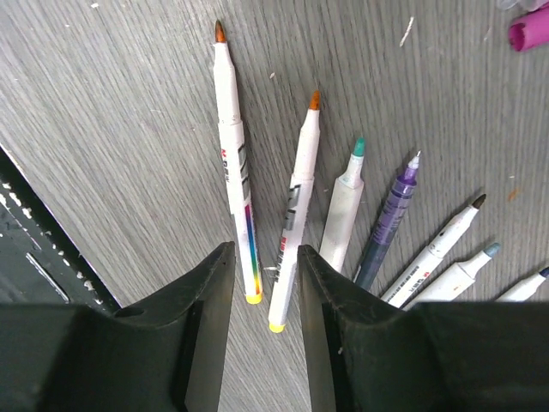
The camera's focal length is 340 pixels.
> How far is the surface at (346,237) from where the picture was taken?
Around 162 millimetres
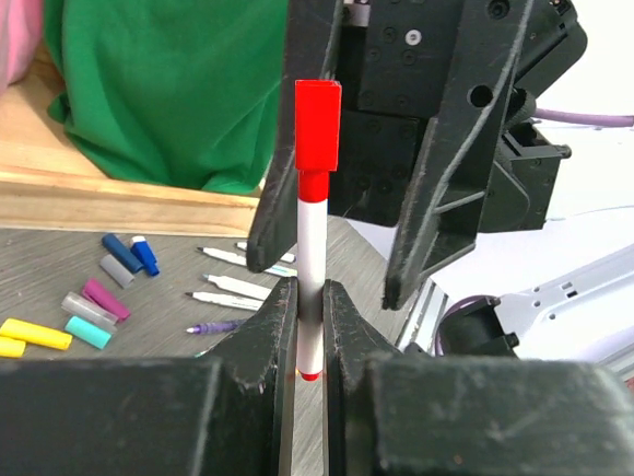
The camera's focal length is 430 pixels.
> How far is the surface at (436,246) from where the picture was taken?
Around 171 millimetres
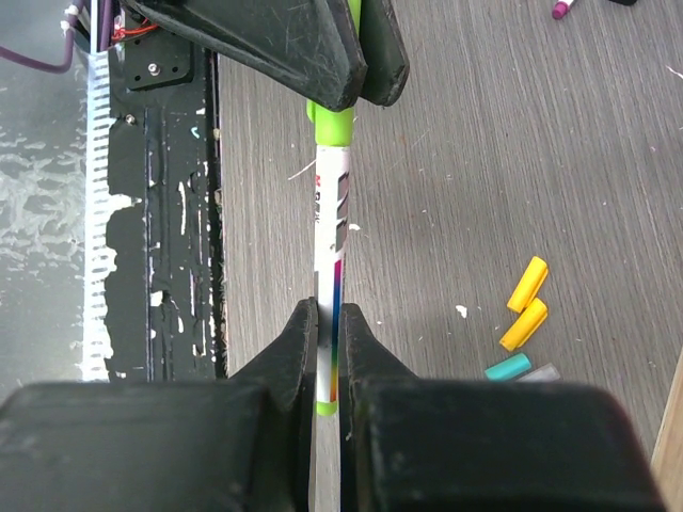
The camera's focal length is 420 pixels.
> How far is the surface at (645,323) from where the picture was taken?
Around 290 millimetres
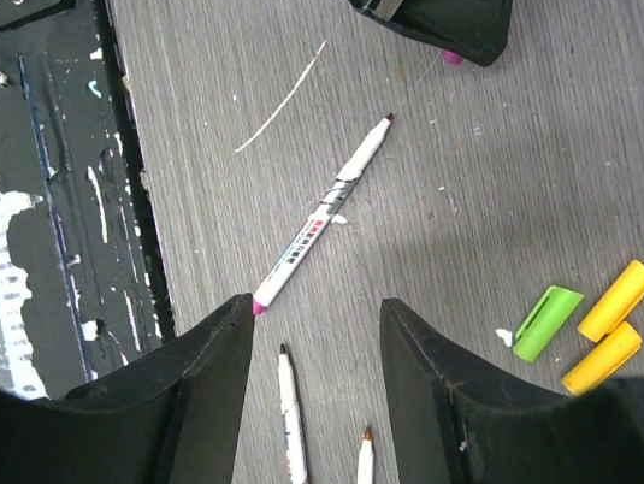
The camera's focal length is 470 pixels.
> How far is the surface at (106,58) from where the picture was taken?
Around 295 millimetres
